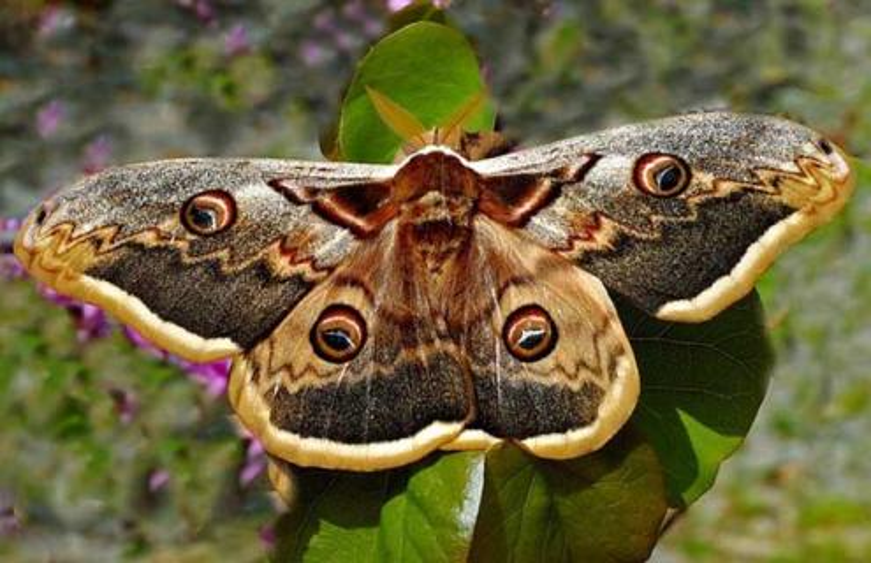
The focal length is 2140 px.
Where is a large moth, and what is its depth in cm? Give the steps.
Pixel: (439, 275)
Opposite edges: (44, 282), (847, 197)
Size in the image = √((847 − 44)² + (282 − 197)²) = 807 px
Real size ≈ 13.0 cm
Distance from the camera = focal length × real size ÷ size in the image = 2140 × 13.0 ÷ 807 = 34.5 cm
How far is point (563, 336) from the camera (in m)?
0.346
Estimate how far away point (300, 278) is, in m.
0.344
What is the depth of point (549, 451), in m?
0.333
